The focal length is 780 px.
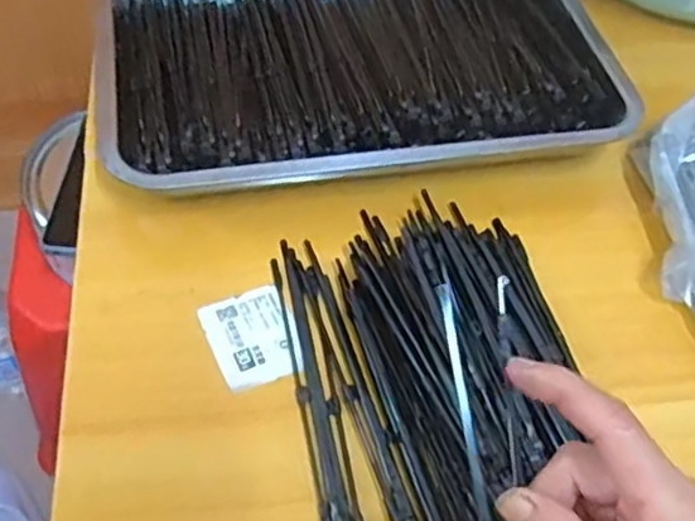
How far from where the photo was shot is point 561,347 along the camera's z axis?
436mm

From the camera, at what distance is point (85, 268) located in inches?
17.88

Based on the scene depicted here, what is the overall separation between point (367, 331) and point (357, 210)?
9.3 centimetres

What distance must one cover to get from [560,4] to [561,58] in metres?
0.059

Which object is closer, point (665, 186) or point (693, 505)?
point (693, 505)

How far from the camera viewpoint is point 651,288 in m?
0.474

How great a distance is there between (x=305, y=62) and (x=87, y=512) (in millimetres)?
325

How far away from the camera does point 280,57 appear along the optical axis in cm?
54.4

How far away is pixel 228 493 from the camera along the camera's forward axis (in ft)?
1.268

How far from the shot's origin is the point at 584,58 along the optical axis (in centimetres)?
53.2

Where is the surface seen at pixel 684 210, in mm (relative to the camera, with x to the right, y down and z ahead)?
(206, -31, 476)

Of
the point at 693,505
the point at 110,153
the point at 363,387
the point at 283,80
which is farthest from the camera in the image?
the point at 283,80

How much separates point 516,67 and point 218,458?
1.078 ft

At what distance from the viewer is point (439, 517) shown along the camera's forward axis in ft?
1.224

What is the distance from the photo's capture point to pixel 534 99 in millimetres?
518

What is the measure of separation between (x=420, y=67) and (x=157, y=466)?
1.043 ft

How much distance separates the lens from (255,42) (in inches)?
21.74

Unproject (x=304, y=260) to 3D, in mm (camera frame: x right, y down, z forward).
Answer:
(-26, 0, 466)

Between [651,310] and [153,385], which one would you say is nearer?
[153,385]

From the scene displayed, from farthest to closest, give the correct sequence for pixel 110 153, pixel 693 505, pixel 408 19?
pixel 408 19 > pixel 110 153 > pixel 693 505

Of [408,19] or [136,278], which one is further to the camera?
[408,19]

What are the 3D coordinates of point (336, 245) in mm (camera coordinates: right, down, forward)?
(-7, -9, 475)

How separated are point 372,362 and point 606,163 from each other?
9.32 inches
